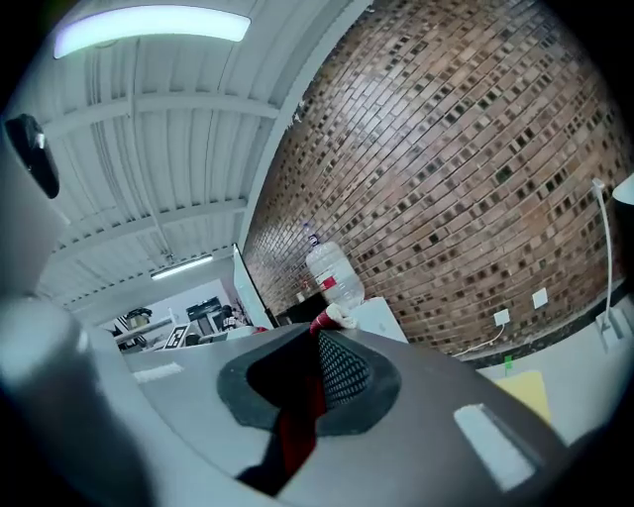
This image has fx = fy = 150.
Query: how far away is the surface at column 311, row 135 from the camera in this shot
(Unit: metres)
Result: 1.064 metres
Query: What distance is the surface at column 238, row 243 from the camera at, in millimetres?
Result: 3460 millimetres
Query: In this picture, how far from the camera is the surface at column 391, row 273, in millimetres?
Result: 942 millimetres
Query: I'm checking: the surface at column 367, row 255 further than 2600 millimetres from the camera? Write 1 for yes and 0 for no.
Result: 0
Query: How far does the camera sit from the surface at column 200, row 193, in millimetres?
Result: 1787 millimetres
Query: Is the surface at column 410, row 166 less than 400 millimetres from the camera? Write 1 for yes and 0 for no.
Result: 0
